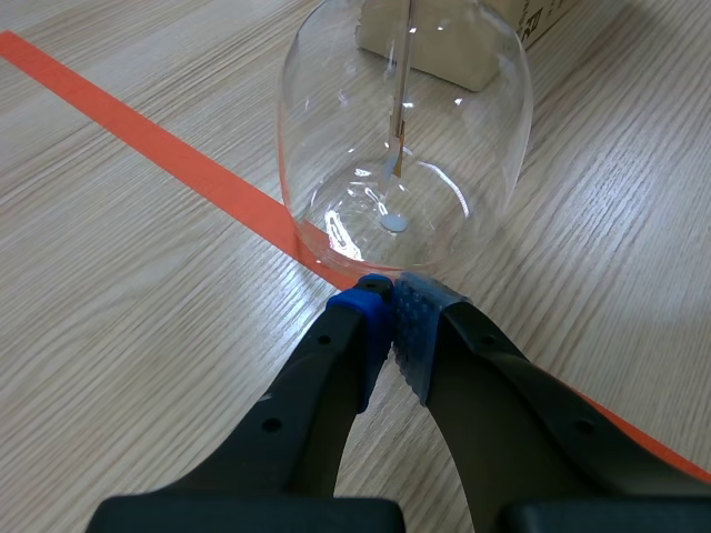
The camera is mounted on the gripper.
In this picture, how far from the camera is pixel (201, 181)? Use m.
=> Depth: 0.219m.
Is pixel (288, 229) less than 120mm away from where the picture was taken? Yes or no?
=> no
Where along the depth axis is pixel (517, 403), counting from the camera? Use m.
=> 0.073m, roughly.
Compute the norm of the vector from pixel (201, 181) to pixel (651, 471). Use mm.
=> About 213mm.
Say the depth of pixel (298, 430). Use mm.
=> It's roughly 65mm from the lens.
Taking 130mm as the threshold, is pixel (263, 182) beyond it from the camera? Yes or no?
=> yes
